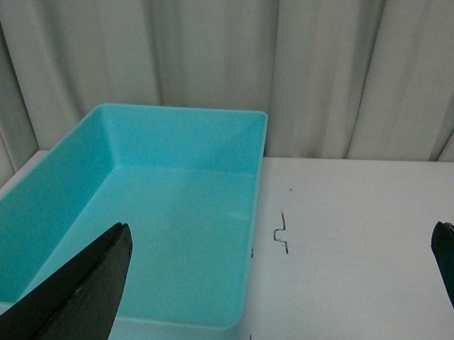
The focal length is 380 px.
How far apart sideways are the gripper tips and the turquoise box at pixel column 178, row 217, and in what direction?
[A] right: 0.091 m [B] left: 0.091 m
B
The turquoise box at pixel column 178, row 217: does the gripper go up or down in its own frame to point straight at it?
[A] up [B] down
B
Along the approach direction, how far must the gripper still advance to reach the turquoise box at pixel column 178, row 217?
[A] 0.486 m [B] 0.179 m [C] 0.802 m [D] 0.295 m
D
